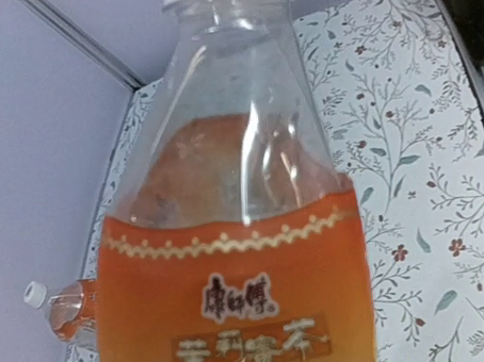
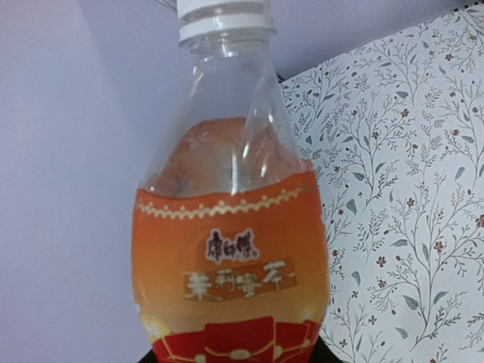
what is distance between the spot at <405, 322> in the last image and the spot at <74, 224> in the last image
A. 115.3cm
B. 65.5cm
B.
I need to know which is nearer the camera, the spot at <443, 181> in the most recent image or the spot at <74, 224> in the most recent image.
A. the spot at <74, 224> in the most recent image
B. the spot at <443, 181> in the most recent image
B.
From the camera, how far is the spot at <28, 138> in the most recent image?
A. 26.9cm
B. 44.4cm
B.
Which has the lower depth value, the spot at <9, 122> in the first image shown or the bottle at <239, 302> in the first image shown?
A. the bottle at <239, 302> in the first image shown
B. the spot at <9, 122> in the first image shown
A.
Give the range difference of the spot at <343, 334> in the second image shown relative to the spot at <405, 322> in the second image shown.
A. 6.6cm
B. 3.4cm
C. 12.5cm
A.
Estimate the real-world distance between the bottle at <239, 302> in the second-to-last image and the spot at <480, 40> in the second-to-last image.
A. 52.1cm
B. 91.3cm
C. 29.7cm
A.
